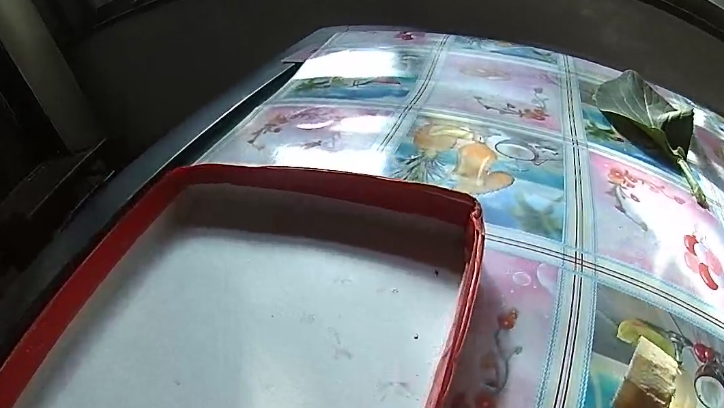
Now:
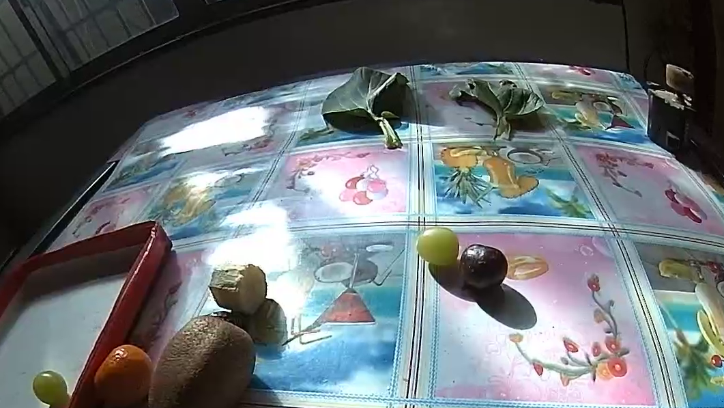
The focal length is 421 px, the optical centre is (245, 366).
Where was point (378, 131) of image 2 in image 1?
[675, 169]
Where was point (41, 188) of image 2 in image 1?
[143, 81]
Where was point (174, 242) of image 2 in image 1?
hidden
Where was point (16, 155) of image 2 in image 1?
[120, 42]
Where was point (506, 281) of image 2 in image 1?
out of view
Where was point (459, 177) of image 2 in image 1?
out of view
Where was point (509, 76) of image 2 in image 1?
out of view
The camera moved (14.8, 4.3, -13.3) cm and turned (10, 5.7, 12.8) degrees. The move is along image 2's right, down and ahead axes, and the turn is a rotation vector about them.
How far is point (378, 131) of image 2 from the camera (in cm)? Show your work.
In image 1: (675, 169)
Lens distortion: too large to triangulate
Estimated depth ≈ 36.0 cm
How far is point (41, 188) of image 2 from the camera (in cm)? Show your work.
In image 1: (143, 81)
Lens distortion: too large to triangulate
Estimated depth ≈ 159.8 cm
